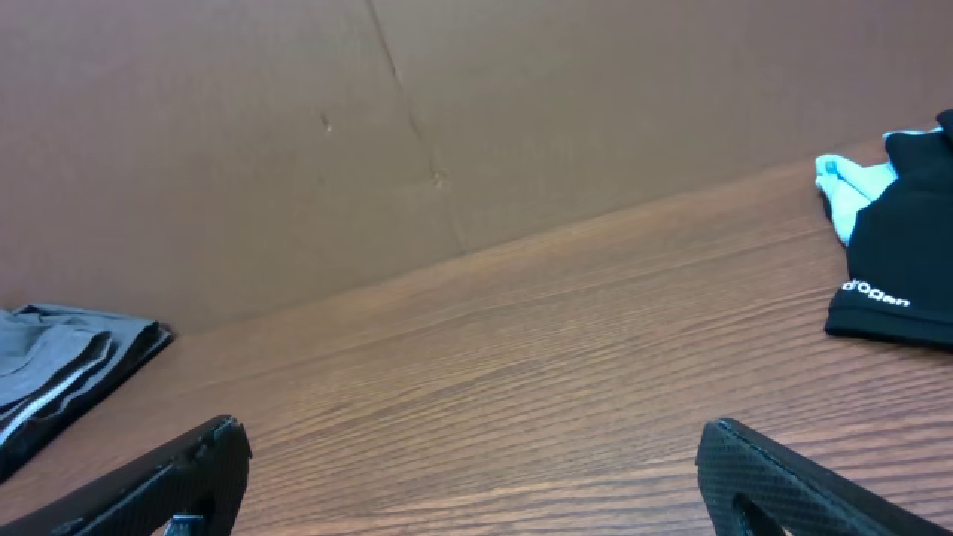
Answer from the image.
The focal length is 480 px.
To push the black fabric at (891, 305) off the nearer of the photo's left and right edges, which side of it do I poke, left or right?
left
Would nudging the small white logo at (858, 285) a little to the left in the camera's view make the gap between the small white logo at (858, 285) and the gripper larger or smaller?
smaller
To bring the black fabric at (891, 305) to the middle of the view, should the image content be dragged right or left?
left
